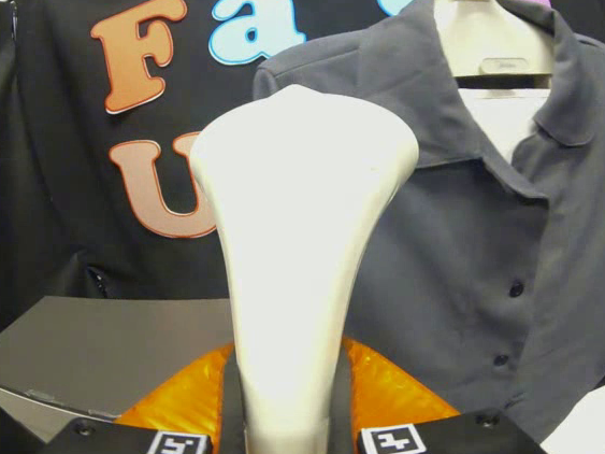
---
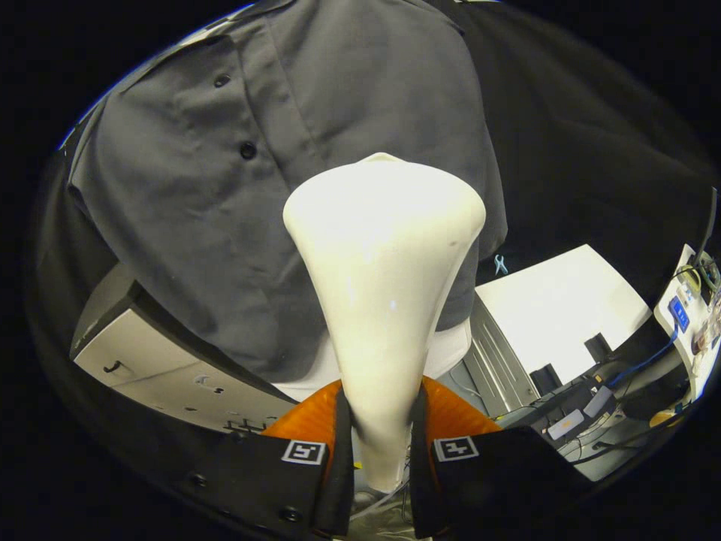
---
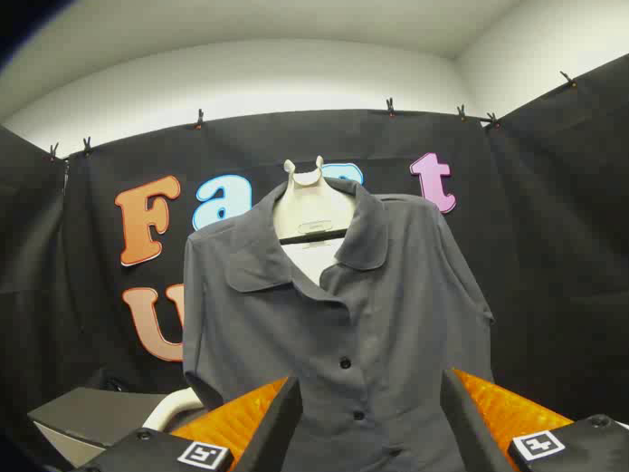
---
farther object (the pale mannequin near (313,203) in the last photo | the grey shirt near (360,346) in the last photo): The pale mannequin
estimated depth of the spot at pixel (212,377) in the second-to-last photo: 31.6 cm
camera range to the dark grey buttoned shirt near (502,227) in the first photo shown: 28.8 cm
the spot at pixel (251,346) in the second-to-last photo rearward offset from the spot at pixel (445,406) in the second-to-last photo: 15.3 cm
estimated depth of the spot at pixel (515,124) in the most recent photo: 117.8 cm
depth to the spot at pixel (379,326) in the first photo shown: 33.5 cm
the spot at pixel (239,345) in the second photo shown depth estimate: 23.6 cm
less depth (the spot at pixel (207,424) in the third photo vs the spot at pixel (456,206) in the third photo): The spot at pixel (207,424) in the third photo
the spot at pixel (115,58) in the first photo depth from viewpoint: 83.6 cm
